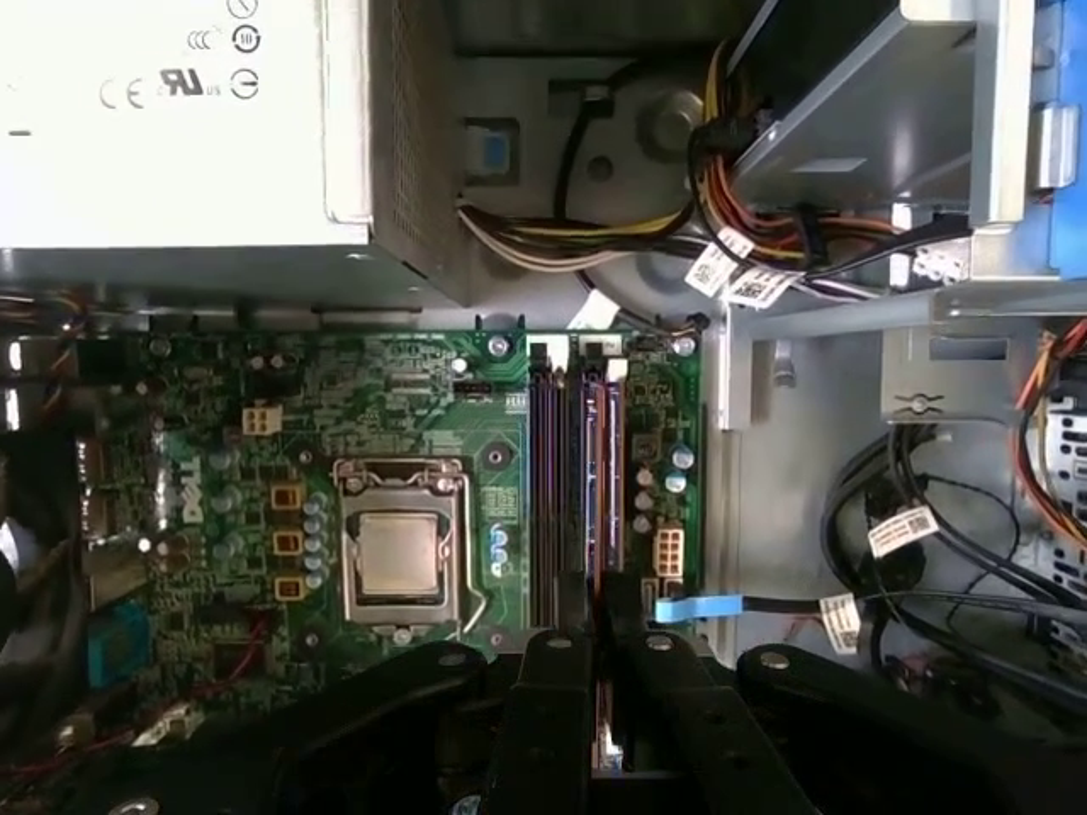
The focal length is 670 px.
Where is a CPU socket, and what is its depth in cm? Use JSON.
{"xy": [401, 505], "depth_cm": 26.3}
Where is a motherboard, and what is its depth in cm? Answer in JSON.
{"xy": [330, 501], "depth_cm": 26.5}
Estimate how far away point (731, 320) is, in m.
0.265
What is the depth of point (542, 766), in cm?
7.9
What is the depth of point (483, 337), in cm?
26.3
